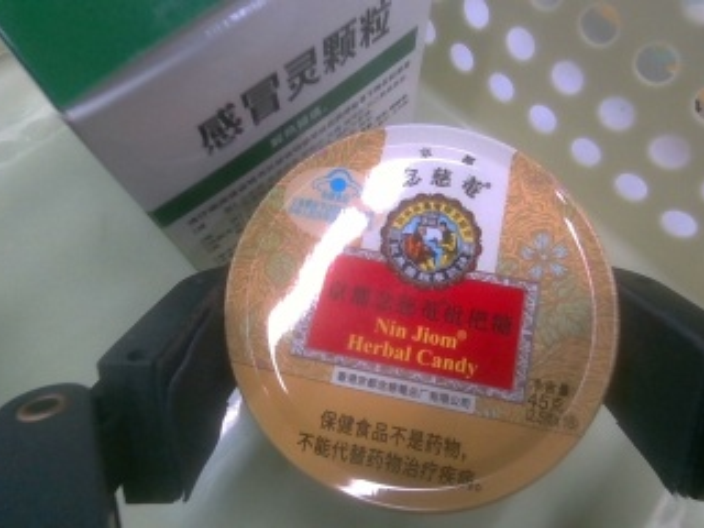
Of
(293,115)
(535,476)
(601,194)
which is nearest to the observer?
(535,476)

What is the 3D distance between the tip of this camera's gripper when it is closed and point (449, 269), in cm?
4.2

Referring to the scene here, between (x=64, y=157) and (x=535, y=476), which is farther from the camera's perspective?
(x=64, y=157)

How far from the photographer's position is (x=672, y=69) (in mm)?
97

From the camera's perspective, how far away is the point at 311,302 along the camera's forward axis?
2.83 inches

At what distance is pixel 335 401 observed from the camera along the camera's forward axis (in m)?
0.068

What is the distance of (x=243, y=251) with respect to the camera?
0.075 m

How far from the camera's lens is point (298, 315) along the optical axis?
0.072 m

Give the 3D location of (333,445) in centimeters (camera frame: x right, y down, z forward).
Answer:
(-0.3, 2.6, 6.7)

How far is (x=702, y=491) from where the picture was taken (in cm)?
6.8

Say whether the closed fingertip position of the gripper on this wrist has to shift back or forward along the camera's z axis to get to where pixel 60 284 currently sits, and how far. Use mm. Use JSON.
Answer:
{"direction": "forward", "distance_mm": 22}

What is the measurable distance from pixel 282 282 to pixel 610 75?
0.091 meters

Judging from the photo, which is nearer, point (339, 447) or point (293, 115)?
point (339, 447)

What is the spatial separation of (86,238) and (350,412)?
0.109 m

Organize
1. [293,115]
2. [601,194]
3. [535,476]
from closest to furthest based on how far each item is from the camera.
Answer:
1. [535,476]
2. [293,115]
3. [601,194]

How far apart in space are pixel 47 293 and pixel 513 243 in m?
0.126

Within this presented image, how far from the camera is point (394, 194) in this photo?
0.073 meters

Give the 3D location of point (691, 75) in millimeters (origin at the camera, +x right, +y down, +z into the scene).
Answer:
(70, -39, 95)

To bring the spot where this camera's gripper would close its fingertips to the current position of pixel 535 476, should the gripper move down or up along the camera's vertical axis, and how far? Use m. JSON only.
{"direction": "down", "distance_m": 0.023}

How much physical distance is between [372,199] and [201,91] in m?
0.033

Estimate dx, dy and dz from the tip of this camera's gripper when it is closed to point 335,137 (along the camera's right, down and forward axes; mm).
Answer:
(-17, -37, 5)

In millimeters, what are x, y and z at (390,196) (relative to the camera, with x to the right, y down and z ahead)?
(6, -10, 73)

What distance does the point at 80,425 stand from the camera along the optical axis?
0.056 meters

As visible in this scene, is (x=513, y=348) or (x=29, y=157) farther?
(x=29, y=157)

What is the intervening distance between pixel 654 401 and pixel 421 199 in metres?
0.049

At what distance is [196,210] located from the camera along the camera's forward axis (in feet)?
0.326

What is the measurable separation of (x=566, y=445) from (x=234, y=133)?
7.5 cm
